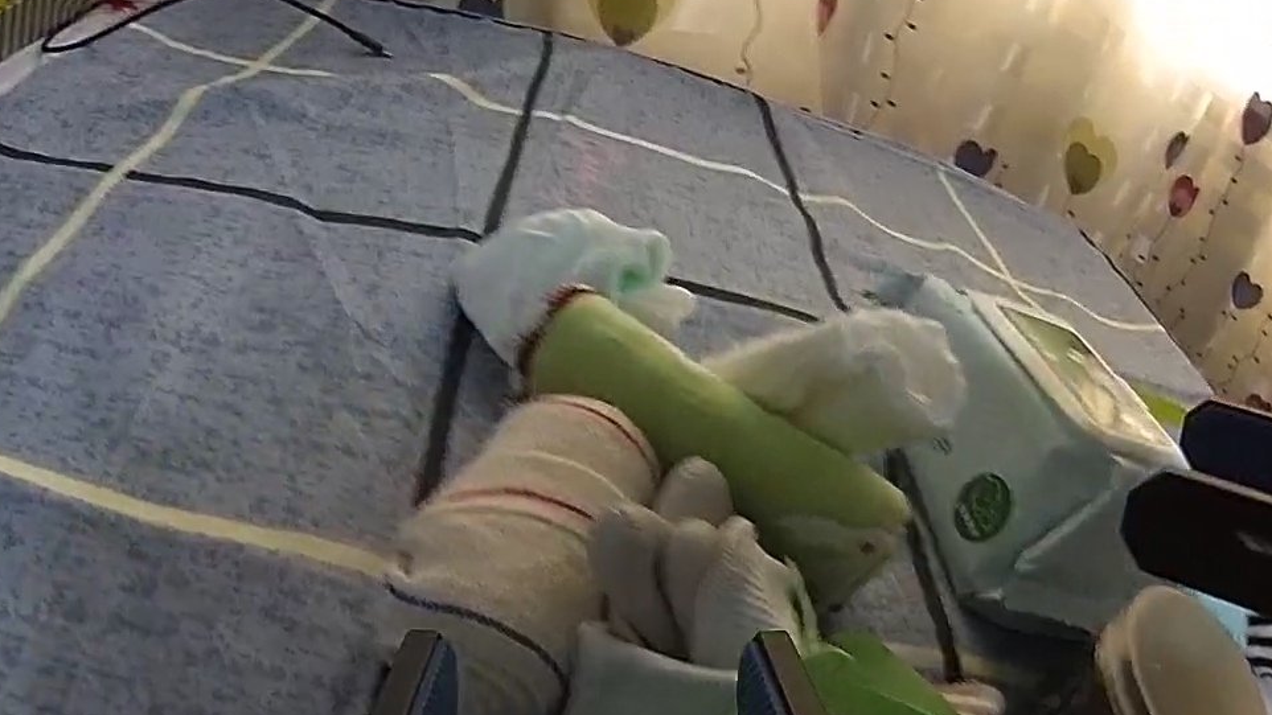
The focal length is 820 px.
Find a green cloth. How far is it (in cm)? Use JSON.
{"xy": [827, 510], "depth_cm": 20.1}
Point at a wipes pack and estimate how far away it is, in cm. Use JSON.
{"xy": [1025, 487], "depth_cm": 23.6}
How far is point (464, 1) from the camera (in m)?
0.521
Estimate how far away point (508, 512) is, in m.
0.171
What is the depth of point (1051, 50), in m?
0.576
